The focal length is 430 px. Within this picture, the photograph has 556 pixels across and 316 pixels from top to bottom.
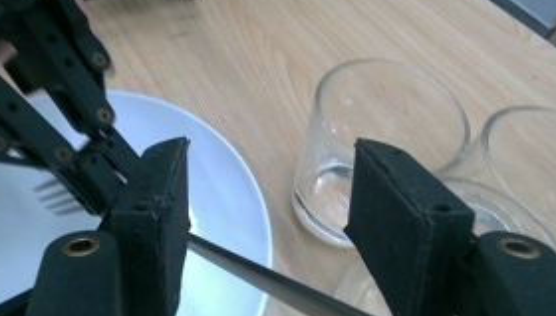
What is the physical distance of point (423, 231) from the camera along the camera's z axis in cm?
7.4

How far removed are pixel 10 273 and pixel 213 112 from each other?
15.9 centimetres

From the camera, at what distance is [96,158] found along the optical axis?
0.521 ft

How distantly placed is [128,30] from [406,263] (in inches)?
12.57

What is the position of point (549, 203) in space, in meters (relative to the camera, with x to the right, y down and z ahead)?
(0.144, 0.024, 0.247)

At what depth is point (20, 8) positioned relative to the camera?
0.14 m

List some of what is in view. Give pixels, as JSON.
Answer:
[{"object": "fork handle", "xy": [280, 289]}]

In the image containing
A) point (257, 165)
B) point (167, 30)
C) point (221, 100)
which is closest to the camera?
point (257, 165)

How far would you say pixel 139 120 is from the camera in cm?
26.3

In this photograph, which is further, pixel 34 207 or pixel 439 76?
pixel 439 76

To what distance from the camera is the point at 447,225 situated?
0.241ft

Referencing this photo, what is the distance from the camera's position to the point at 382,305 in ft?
0.77

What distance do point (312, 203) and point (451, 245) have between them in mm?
172

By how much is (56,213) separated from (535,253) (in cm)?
22.8

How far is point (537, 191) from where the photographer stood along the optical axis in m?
0.25

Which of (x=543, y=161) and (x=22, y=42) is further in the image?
(x=543, y=161)

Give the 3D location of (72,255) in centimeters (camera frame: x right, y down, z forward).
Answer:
(-3.1, 1.5, 6.3)

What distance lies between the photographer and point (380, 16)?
39.8 cm
